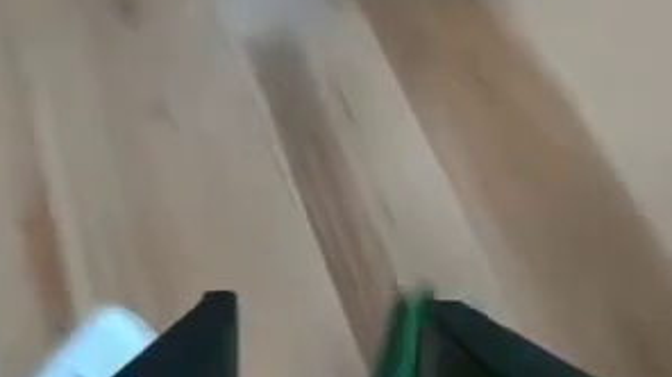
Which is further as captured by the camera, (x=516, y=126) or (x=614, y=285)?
(x=516, y=126)

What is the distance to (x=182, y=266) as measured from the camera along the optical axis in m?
0.238

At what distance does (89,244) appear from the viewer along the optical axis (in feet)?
0.823

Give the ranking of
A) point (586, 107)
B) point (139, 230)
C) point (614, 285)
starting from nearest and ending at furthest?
point (614, 285) → point (586, 107) → point (139, 230)

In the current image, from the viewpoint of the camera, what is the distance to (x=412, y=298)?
0.216m

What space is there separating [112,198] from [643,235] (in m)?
0.169

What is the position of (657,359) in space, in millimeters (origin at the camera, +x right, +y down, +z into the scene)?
(81, 44, 195)

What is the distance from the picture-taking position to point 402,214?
22.7 centimetres

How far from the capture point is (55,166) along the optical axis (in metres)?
0.267

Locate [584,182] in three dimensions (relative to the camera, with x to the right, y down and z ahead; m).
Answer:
(0.070, -0.002, 0.217)

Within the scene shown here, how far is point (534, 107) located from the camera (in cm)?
23.0

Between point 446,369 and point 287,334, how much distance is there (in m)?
0.135

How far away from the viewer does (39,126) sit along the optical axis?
0.277 meters

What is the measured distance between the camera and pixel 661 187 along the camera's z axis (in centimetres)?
21.2

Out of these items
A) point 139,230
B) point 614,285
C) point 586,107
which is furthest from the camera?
point 139,230

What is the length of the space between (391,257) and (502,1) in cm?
9.3

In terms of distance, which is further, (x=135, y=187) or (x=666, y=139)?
(x=135, y=187)

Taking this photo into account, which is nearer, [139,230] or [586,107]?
[586,107]

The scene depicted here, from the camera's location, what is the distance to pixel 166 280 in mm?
238

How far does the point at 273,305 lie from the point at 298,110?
6.7cm

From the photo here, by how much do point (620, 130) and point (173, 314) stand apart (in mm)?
146

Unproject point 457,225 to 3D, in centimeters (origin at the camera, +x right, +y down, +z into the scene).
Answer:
(3.5, 1.1, 22.1)

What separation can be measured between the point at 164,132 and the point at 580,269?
0.144 m
